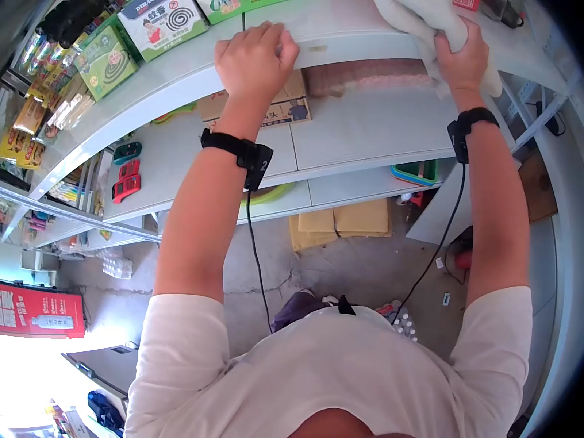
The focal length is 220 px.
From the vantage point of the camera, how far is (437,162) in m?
0.791

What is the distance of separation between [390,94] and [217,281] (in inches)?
28.09

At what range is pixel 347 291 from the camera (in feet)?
4.441

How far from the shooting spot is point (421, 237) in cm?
132.1

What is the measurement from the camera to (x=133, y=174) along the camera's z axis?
2.401ft

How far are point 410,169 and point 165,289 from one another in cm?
91.6

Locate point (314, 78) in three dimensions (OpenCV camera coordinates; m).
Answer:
(0.086, -0.479, 0.658)

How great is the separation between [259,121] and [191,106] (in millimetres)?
682

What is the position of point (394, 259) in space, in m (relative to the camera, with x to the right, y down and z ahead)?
(0.698, 0.276, 1.393)

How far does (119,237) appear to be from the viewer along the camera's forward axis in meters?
1.196

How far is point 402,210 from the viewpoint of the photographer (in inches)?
53.93

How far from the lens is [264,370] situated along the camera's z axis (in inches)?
8.46

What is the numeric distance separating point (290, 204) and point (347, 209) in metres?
0.498

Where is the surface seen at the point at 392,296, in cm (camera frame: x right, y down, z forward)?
(68.5, 52.1, 134.5)

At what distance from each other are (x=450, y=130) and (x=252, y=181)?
0.344 meters

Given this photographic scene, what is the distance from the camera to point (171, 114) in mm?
768

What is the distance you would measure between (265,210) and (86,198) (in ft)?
2.773

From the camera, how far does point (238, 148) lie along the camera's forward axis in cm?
25.7
